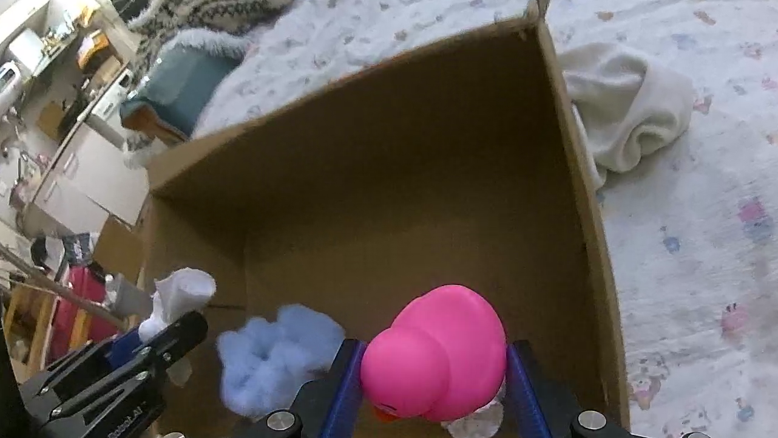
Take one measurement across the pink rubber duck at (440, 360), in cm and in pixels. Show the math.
Real size ≈ 4.8 cm
Edge pixels: (385, 416), (493, 308)
Size in the image = √((493 - 385)² + (416 - 308)²) = 153 px
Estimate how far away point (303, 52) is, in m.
0.556
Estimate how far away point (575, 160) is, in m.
0.123
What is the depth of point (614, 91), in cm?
20.6
